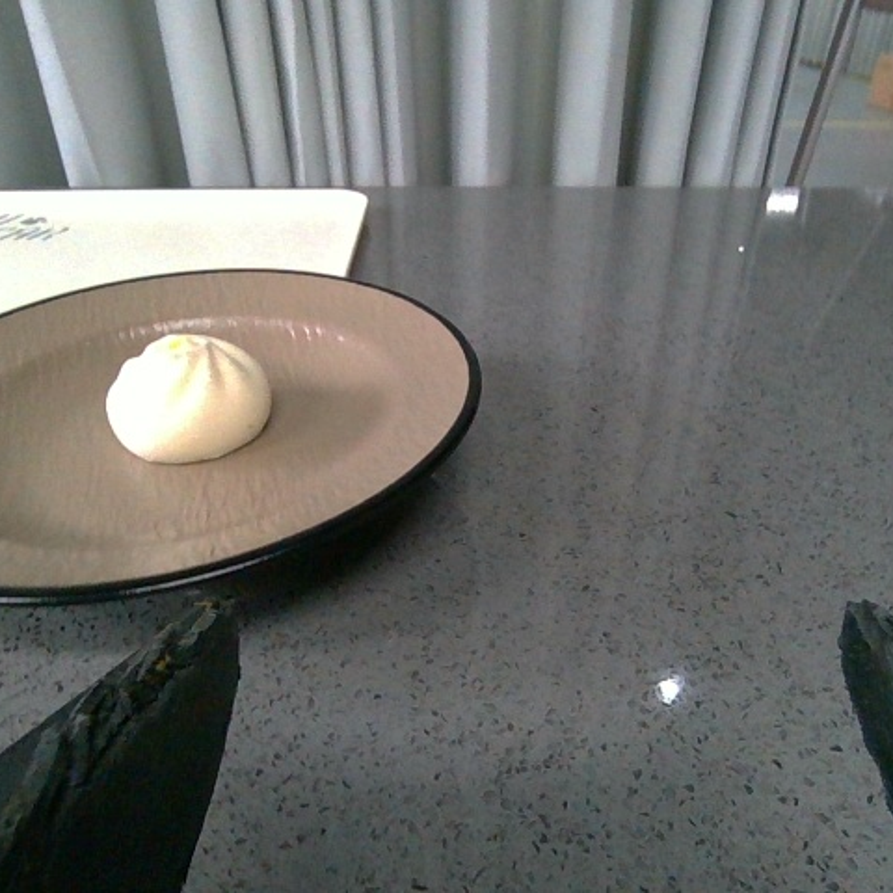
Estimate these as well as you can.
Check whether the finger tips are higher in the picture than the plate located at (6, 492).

no

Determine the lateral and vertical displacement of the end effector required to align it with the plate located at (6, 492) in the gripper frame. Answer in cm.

16.4 centimeters left, 6.6 centimeters down

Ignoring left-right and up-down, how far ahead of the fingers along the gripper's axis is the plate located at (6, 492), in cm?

13.4 centimeters

